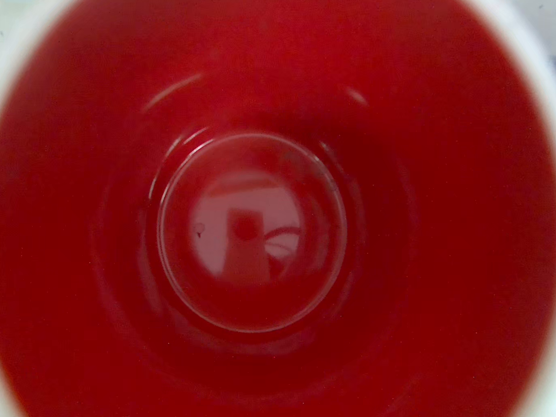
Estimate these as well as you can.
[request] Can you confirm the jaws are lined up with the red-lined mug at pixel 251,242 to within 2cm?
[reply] no
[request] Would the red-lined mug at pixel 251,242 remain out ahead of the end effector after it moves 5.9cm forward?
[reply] no
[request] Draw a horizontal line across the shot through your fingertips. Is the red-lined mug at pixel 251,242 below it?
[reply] no
